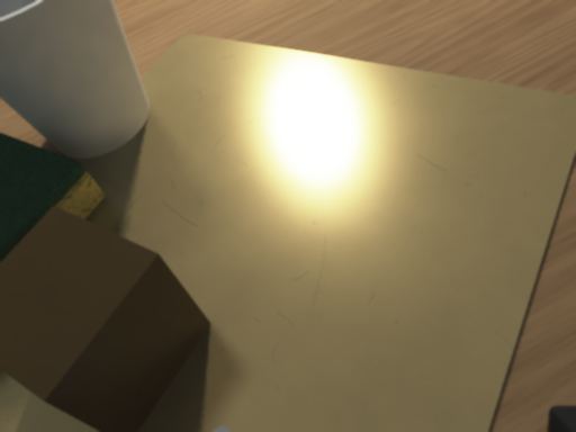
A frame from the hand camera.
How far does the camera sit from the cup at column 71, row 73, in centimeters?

23.1cm

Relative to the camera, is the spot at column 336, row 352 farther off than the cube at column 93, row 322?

Yes

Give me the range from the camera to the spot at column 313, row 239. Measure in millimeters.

216mm

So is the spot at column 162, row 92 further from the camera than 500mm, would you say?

No

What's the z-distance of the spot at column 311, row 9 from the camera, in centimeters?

31.8cm

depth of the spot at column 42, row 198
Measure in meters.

0.228m

